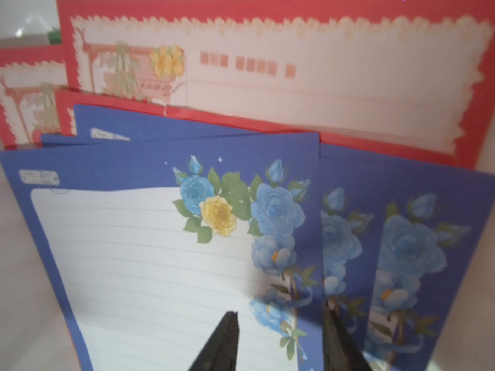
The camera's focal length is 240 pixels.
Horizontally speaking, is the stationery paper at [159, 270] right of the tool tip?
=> no
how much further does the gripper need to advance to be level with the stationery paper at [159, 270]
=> roughly 2.7 cm
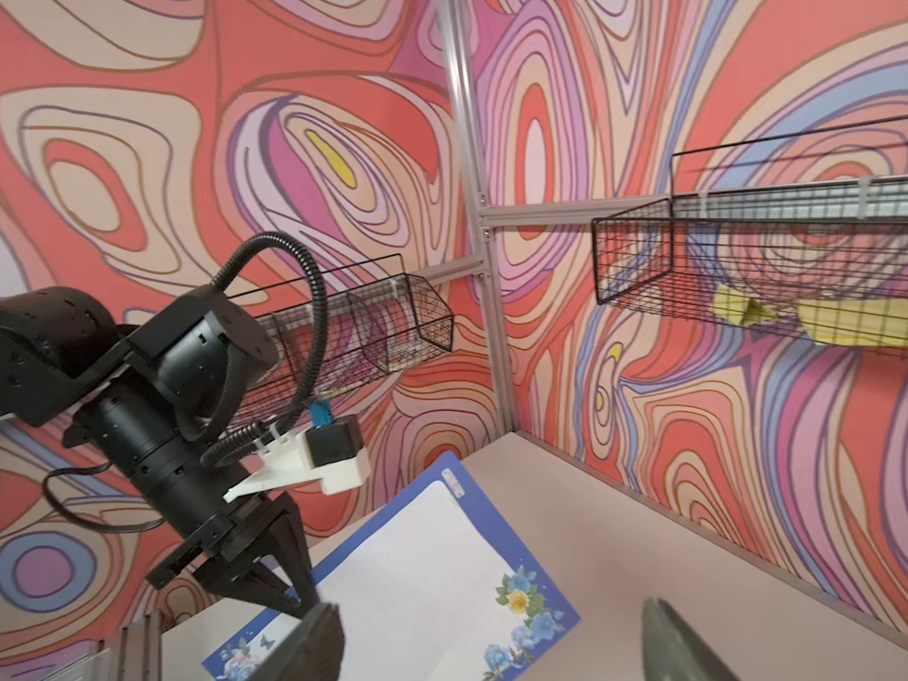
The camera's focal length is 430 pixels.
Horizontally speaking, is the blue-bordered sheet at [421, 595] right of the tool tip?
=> no
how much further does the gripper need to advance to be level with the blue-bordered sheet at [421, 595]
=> roughly 16.8 cm
